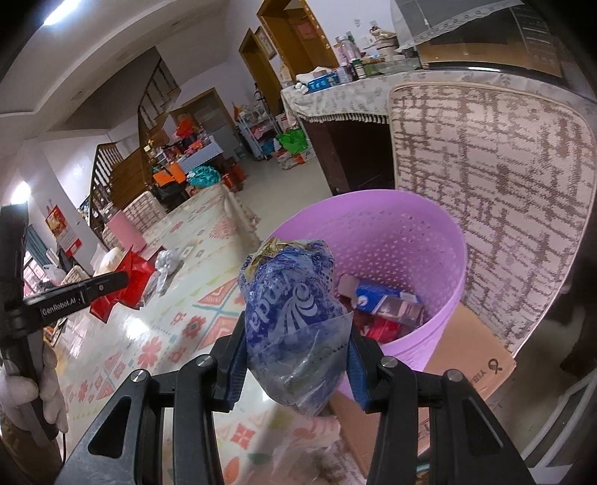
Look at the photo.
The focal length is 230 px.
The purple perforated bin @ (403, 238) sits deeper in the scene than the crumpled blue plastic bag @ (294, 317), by 18.0 cm.
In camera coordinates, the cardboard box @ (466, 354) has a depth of 27.9 cm.
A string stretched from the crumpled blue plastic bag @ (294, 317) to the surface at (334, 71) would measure 142.7 cm.
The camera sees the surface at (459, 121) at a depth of 24.0 cm.
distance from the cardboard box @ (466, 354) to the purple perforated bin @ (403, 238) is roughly 23.8 cm
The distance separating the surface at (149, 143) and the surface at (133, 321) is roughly 321.5 cm.
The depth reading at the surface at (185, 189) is 254.8 cm.
